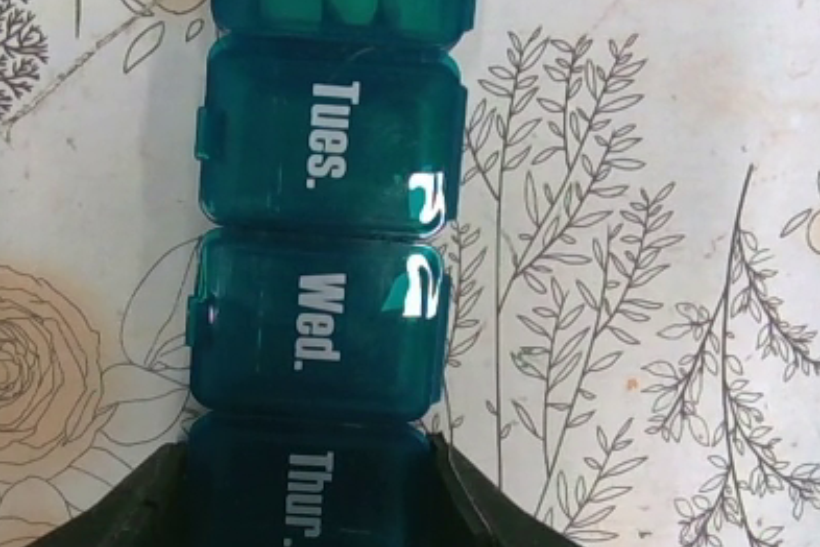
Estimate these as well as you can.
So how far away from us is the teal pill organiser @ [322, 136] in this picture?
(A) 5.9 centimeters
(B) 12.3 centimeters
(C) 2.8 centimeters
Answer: B
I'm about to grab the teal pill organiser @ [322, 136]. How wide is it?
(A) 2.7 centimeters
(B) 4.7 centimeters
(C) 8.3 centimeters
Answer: A
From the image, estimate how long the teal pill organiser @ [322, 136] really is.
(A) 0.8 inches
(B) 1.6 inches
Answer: B
